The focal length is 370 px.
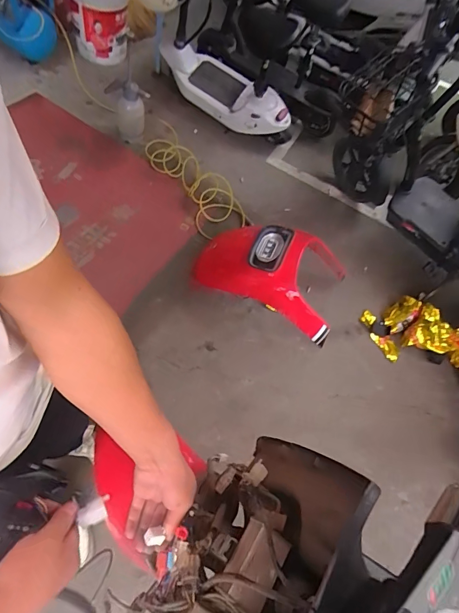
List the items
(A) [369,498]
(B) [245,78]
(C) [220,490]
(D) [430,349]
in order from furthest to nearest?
(B) [245,78] > (D) [430,349] > (C) [220,490] > (A) [369,498]

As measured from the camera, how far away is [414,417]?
4.529 ft

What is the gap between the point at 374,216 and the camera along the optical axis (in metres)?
1.827

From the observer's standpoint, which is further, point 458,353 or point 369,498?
point 458,353

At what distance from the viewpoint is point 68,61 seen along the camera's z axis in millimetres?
1555

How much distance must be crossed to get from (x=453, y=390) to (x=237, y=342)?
86.2 cm

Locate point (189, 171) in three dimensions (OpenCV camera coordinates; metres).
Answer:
(-0.177, -0.593, 1.641)

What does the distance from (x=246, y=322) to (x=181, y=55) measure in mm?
1140

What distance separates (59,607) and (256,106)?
73.92 inches

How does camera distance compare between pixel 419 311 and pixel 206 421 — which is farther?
pixel 419 311

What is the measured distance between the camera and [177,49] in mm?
1530

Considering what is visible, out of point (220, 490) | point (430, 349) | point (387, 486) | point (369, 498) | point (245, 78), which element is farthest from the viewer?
point (245, 78)

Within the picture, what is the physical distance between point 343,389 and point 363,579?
1.092 m

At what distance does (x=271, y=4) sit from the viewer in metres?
1.500

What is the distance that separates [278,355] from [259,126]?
1.038m

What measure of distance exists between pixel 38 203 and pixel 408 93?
1.346 m

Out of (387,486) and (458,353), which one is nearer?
(387,486)

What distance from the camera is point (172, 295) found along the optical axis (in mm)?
1546

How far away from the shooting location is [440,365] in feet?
4.906

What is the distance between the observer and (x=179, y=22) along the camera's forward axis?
145.2 centimetres

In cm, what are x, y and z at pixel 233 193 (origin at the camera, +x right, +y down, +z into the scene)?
(1.8, -51.0, 168.4)

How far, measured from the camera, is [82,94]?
162.7cm

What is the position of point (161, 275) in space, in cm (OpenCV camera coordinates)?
(-28.4, -13.2, 156.9)
